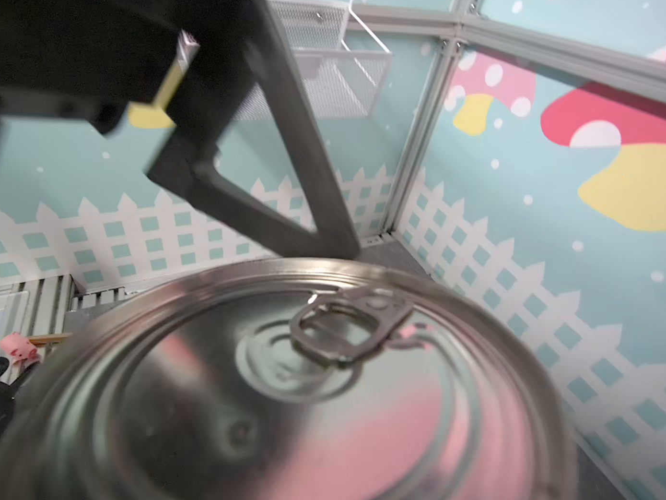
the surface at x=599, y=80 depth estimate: 17.8 inches
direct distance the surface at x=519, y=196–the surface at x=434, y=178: 7.5 inches
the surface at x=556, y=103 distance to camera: 20.6 inches
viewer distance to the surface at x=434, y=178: 29.3 inches
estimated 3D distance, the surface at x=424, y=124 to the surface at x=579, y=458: 23.2 inches
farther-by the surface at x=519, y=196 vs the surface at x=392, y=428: 20.4 inches
